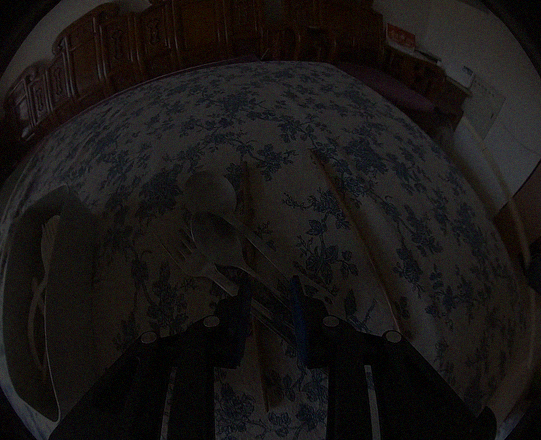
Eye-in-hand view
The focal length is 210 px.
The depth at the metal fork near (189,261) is 148 mm.
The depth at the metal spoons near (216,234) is 146 mm.
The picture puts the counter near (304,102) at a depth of 288 mm.
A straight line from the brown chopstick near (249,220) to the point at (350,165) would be 127 mm long.
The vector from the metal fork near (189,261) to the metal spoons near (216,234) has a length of 31 mm.
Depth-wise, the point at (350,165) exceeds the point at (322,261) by 56 mm.
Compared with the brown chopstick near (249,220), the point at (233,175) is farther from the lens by 27 mm.
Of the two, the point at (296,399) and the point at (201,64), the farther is the point at (201,64).
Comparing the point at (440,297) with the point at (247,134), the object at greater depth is the point at (247,134).
